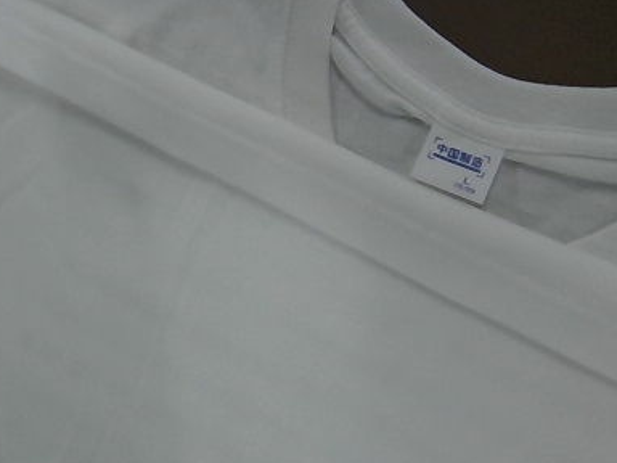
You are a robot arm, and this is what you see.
How much distance separates the camera from the surface at column 433, row 122? A rough figure will do.
31 centimetres.
Compute the depth of the surface at column 211, row 155 in camera coordinates. A rough figure will do.
33 centimetres.
How far away from the viewer does the surface at column 590, row 428 sit? A rough figure will do.
32 centimetres.
The surface at column 291, row 438 — depth? A rough figure will do.
34 centimetres.
Estimate how far from the lens the surface at column 228, row 434 is. A rough figure will do.
35 centimetres.
Camera-to-surface at column 148, row 293 range? A rough figure will do.
34 centimetres.
